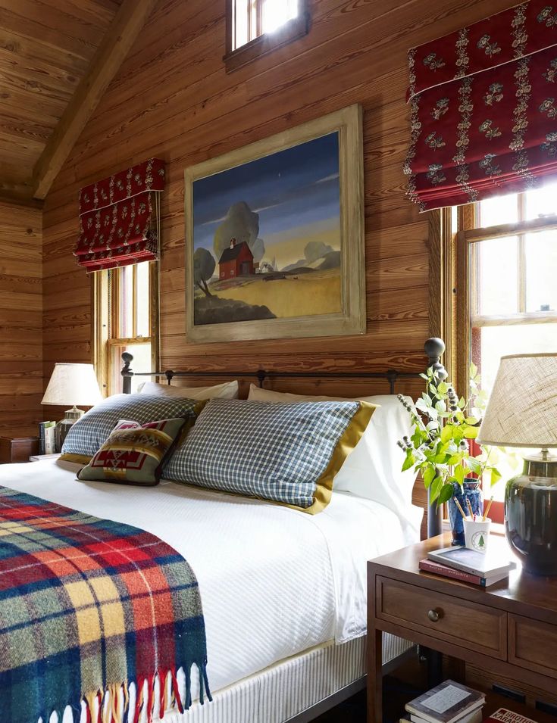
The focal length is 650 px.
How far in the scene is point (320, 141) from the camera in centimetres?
276

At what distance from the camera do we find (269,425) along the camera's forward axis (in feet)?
7.32

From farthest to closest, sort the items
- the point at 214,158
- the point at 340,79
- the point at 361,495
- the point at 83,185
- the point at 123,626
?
the point at 83,185, the point at 214,158, the point at 340,79, the point at 361,495, the point at 123,626

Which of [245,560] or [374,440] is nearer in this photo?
[245,560]

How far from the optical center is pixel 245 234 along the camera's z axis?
3.12 meters

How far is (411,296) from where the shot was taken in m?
2.49

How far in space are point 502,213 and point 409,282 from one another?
1.36 feet

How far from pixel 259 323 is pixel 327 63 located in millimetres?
1168

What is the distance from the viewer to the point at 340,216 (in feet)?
8.80

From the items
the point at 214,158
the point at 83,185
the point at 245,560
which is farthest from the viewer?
the point at 83,185

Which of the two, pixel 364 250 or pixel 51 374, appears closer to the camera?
pixel 364 250

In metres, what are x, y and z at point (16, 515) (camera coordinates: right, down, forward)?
(-0.75, 0.44, 1.87)

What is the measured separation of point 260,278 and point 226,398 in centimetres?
63

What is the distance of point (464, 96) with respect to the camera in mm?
2240

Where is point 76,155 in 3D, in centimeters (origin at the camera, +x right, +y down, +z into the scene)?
(-137, -140, 443)

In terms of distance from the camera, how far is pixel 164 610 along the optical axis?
1442mm

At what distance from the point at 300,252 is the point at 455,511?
1.41 meters

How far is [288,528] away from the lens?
1829mm

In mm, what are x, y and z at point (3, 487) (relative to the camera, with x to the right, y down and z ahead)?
(-996, 456, 2355)

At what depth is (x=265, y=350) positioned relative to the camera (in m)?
3.05

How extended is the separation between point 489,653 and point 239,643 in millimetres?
591

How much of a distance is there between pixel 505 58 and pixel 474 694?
1.95 m

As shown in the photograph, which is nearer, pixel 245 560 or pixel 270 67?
pixel 245 560
